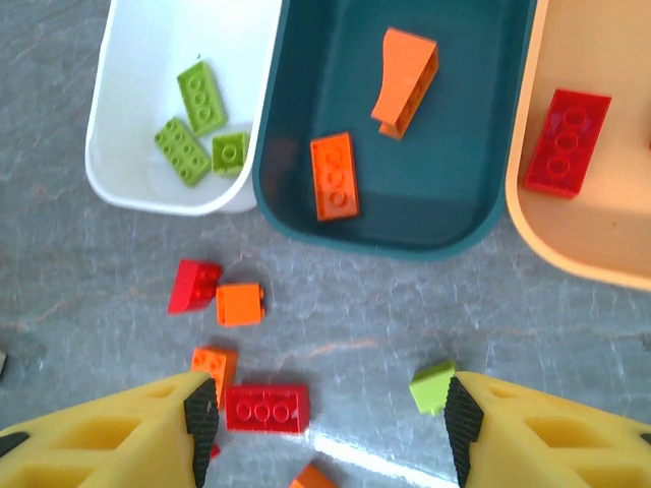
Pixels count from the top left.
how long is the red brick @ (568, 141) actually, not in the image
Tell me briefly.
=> Around 6.5 centimeters, longest side.
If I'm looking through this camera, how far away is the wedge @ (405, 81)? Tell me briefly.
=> Roughly 27.6 centimeters.
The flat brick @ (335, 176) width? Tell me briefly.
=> Maybe 3.4 centimeters.
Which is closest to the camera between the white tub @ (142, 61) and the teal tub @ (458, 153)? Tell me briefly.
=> That's the teal tub.
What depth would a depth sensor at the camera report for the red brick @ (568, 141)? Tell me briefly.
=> That's 24.8 centimeters.
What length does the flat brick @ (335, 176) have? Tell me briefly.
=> It comes to about 6.7 centimeters.
